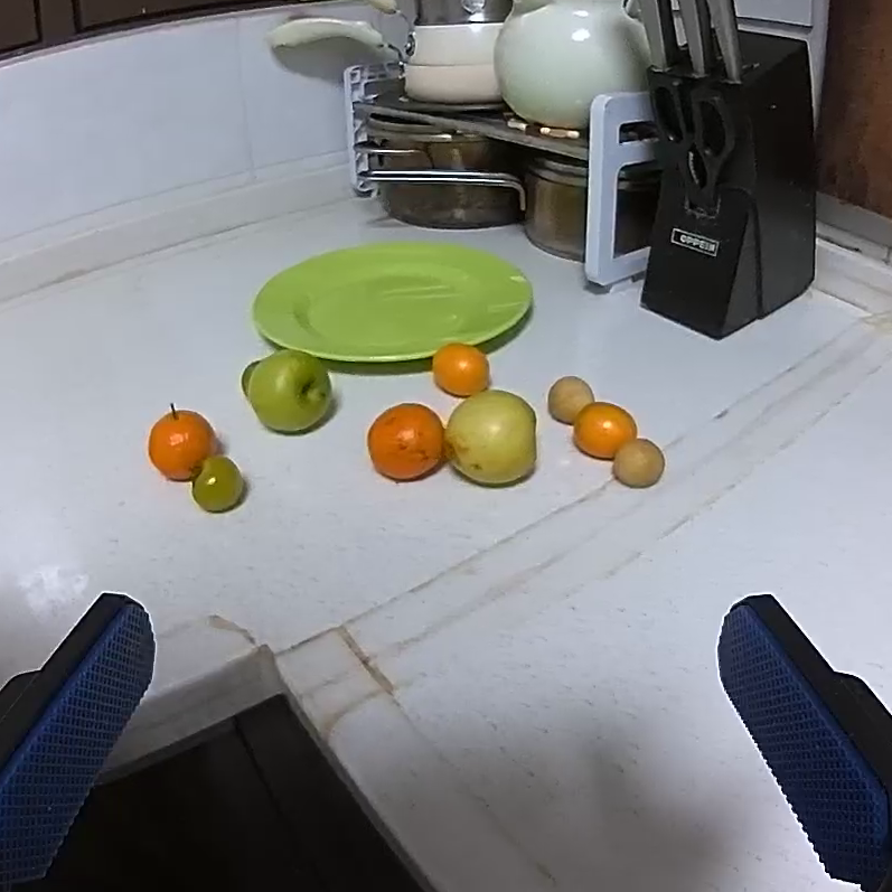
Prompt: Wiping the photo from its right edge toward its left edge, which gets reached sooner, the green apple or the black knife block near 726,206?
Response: The black knife block.

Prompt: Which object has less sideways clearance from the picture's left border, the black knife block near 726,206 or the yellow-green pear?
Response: The yellow-green pear.

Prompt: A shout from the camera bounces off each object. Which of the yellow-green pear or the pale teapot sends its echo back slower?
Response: The pale teapot.

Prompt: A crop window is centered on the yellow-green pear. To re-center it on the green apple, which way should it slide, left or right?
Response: Left.

